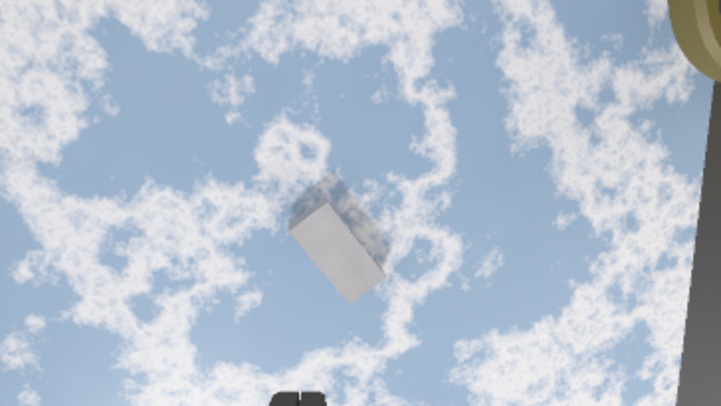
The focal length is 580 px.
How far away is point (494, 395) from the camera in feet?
0.964

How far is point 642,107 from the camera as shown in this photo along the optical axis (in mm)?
267

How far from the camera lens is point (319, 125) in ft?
0.818

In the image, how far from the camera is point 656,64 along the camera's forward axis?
0.862 ft

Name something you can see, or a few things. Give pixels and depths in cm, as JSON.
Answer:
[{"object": "block", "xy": [337, 250], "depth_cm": 25.2}]

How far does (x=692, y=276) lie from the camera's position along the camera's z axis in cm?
29.3

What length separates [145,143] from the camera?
9.52 inches

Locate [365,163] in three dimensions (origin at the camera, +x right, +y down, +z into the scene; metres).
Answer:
(0.002, -0.016, 0.256)

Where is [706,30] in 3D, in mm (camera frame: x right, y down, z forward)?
(140, -69, 243)

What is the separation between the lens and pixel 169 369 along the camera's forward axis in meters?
0.267

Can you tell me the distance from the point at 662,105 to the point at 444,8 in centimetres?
11.1

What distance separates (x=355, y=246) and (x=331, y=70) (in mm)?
74

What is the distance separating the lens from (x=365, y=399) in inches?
11.19

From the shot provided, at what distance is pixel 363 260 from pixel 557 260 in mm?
98
